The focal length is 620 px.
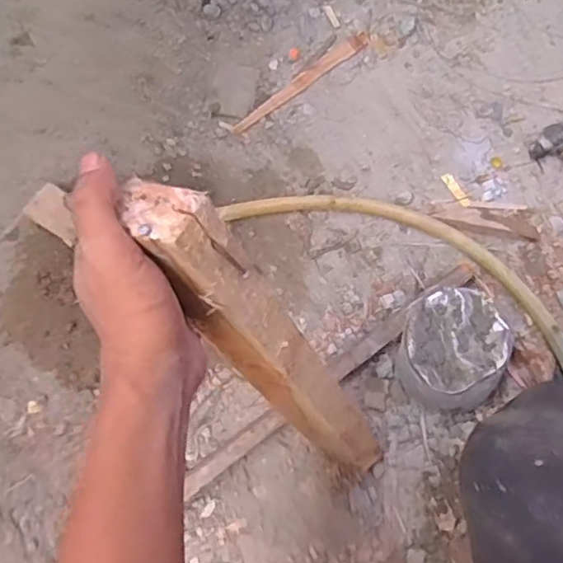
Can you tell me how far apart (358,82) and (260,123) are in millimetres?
167

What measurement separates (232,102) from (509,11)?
47.9 centimetres

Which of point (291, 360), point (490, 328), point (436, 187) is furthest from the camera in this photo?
point (436, 187)

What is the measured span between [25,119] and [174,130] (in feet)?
0.766

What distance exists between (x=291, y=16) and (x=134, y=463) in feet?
2.915

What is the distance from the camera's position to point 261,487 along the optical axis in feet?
2.284

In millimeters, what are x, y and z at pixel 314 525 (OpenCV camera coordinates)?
(35, 258, 667)

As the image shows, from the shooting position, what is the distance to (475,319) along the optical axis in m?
0.657

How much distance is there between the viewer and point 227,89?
37.37 inches

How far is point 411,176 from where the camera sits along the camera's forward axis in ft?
2.810

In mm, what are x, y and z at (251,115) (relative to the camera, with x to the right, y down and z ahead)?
(-44, -247, 924)

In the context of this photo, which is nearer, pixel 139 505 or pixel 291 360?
pixel 139 505

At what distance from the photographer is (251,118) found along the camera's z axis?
92.3cm

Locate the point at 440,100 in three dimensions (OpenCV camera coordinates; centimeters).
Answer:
(23.7, -26.9, 90.9)

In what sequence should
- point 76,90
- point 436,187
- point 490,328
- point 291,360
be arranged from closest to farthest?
point 291,360
point 490,328
point 436,187
point 76,90

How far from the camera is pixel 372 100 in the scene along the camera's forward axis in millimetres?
923

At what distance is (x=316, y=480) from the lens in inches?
27.07

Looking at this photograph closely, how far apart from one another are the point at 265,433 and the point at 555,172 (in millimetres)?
526

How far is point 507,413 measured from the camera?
37.6 centimetres

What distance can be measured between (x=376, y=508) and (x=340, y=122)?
0.534m

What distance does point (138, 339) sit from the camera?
12.62 inches

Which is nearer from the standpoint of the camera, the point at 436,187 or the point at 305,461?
the point at 305,461
